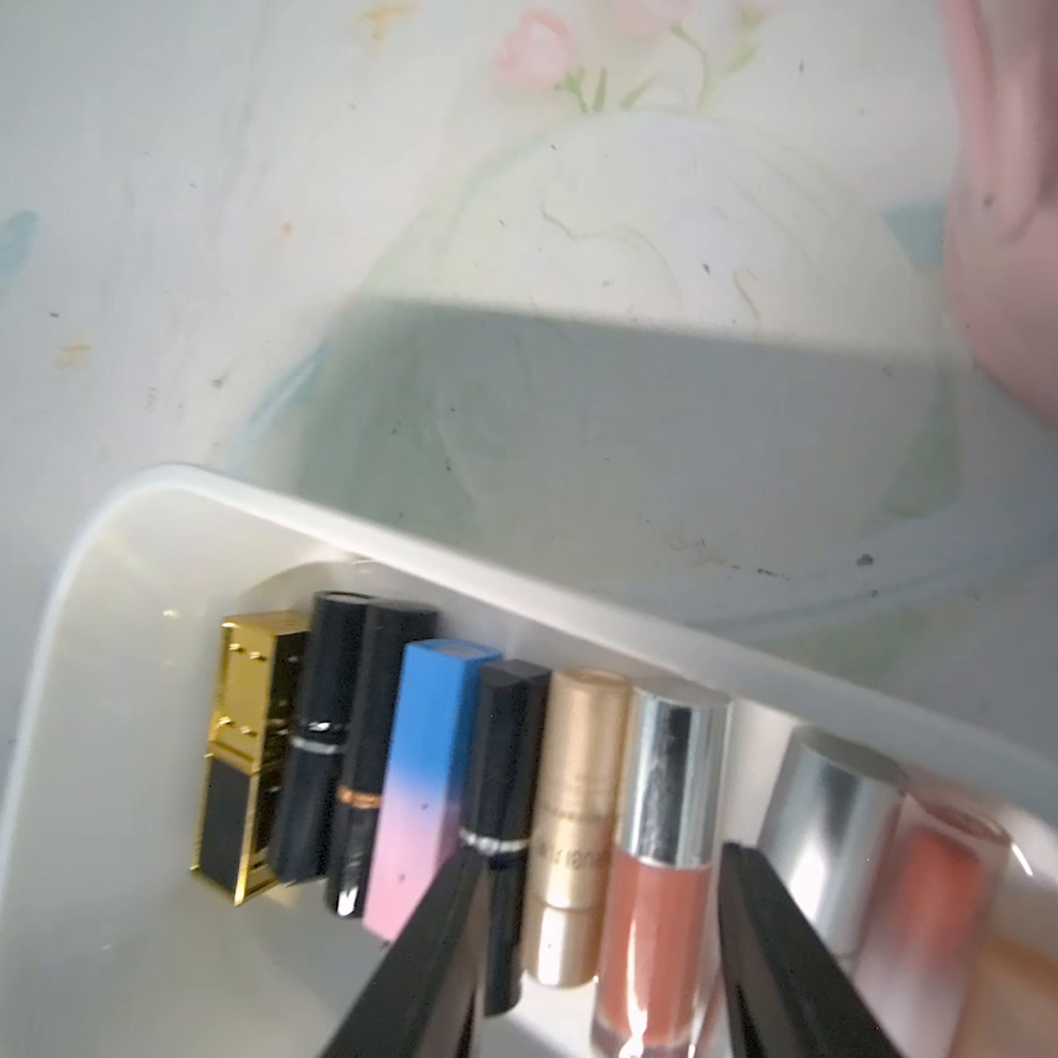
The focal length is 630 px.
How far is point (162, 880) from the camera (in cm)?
19.0
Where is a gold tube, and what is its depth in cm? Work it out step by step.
Location: (580, 812)
Edge pixels: (532, 824), (613, 834)
Span in the image = √((613 − 532)² + (834 − 824)²) = 82 px
Actual span ≈ 1.9 cm
Depth = focal length × actual span / span in the image = 630 × 1.9 / 82 = 14.6 cm
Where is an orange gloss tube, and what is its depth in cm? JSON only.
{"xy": [659, 868], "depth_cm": 13.5}
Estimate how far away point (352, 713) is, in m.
0.173
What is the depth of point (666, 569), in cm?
16.0
